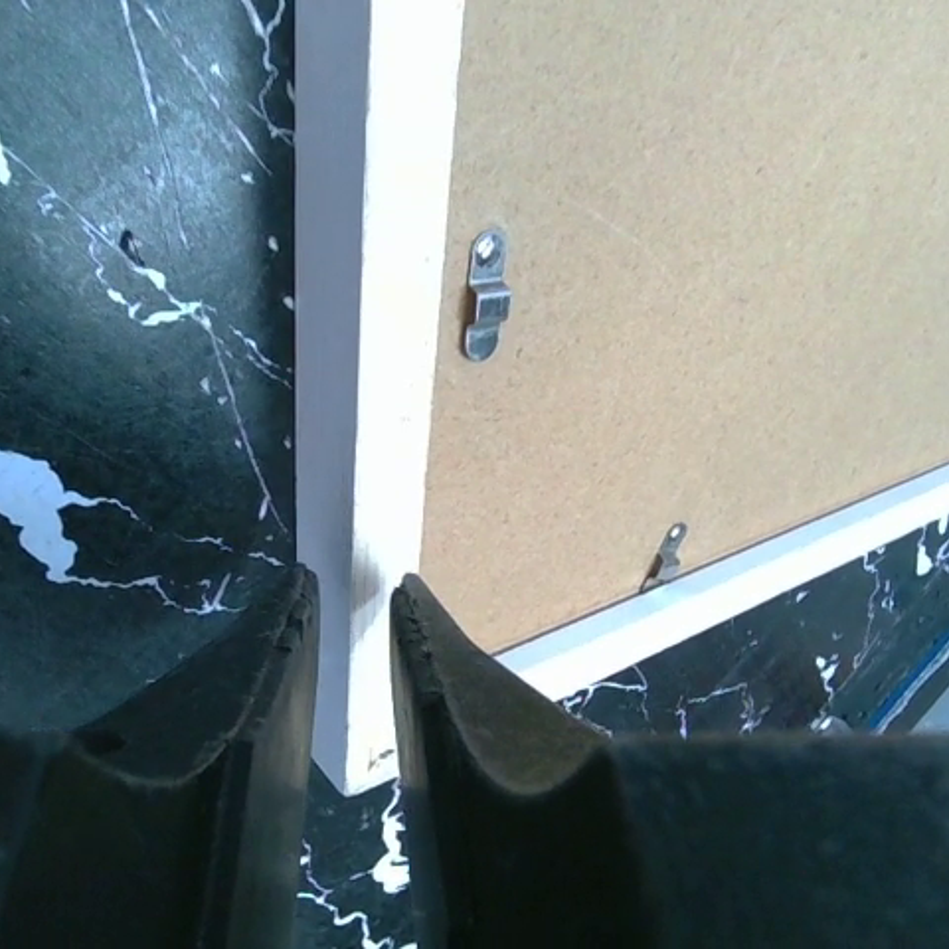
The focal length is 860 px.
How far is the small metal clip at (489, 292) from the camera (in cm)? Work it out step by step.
Physical span ≈ 2.4 cm
Opposite edges: (485, 359), (493, 229)
Span in the image = √((493 - 485)² + (359 - 229)²) = 130 px
Depth = focal length · physical span / span in the image = 860 · 2.4 / 130 = 15.9 cm
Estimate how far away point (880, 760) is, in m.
0.033
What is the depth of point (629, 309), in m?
0.178
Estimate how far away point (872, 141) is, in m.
0.198
